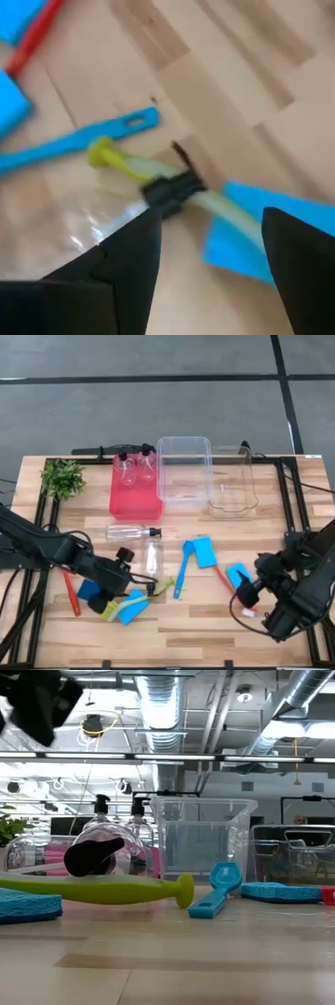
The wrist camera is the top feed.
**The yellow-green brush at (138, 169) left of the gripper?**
yes

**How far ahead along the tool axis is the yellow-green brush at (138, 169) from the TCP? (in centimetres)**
approximately 14.0 cm

